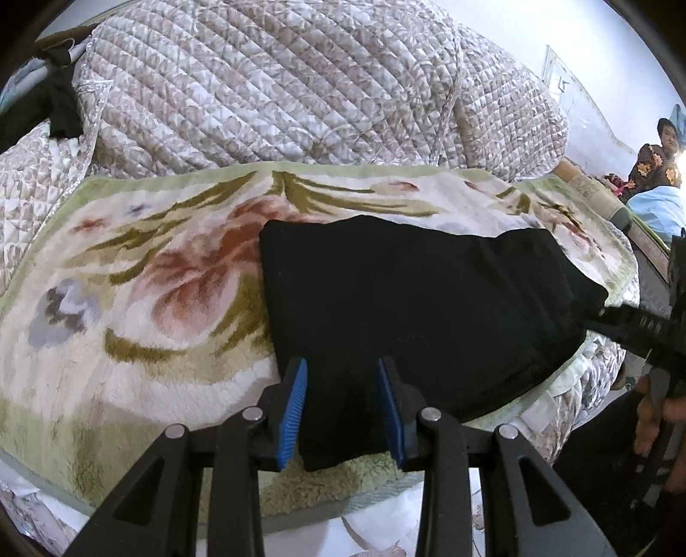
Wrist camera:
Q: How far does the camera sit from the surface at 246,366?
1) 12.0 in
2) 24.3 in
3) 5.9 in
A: 3
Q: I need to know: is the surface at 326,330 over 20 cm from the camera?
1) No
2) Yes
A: 1
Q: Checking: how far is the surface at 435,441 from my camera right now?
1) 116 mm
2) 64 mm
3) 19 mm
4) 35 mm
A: 2
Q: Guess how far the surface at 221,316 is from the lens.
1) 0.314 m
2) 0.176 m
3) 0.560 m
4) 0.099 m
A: 2
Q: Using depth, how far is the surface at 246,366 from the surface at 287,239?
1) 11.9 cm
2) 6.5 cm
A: 1
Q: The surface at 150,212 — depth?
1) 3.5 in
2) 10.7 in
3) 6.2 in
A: 2
